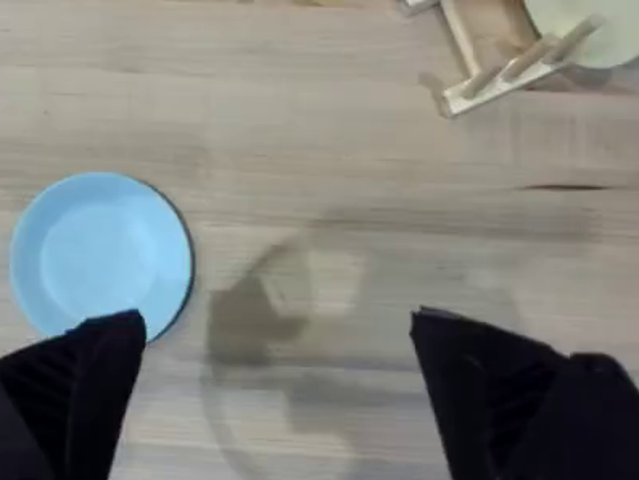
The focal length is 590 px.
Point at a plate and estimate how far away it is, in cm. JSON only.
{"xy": [102, 260], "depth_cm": 37.3}
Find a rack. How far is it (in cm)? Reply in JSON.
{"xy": [485, 73], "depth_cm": 35.0}
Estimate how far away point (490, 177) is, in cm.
36.6
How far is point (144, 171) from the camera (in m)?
0.373
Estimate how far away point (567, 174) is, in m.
0.365
